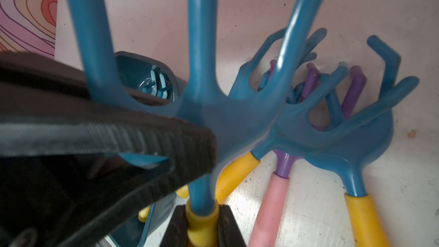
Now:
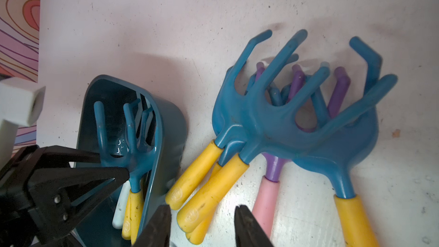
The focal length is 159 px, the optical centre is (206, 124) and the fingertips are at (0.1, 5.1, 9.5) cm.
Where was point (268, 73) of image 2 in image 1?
[284, 70]
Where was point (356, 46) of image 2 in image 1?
[374, 45]
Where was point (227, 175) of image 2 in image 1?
[237, 169]
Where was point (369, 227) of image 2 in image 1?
[380, 226]
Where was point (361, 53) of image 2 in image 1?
[379, 52]
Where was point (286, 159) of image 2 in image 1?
[297, 157]
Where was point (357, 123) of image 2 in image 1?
[372, 123]
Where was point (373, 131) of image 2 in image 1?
[387, 132]
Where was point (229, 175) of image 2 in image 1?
[239, 170]
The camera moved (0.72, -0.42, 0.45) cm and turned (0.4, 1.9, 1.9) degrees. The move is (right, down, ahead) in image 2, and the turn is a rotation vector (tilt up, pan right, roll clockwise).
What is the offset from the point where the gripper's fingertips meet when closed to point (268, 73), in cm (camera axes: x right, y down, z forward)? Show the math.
Match in image 1: (284, 70)
Lens distortion: small
With the camera's turn undone = (284, 70) rotated by (-0.4, -1.9, -1.9) degrees = (276, 70)
Disparity in x = 276 - 268 = 8 px, too small to triangulate
Depth ~ 13.8 cm
Right of the camera ~ 5.4 cm
Down from the camera ~ -4.1 cm
From the fingertips = (right, down, depth) - fingertips = (5.4, -4.1, 13.8) - (0.1, 5.1, 9.5) = (5.3, -9.2, 4.3) cm
Between the fingers? no
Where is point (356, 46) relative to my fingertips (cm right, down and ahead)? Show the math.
Match in image 1: (374, 45)
Lens distortion: small
With the camera's turn undone = (374, 45) rotated by (-0.4, -1.9, -1.9) degrees = (360, 44)
Disparity in x = 360 - 356 = 4 px, too small to triangulate
Depth ~ 13.4 cm
Right of the camera ~ 12.7 cm
Down from the camera ~ -6.2 cm
From the fingertips = (right, down, depth) - fingertips = (12.7, -6.2, 13.4) - (0.1, 5.1, 9.5) = (12.6, -11.3, 3.9) cm
Between the fingers? no
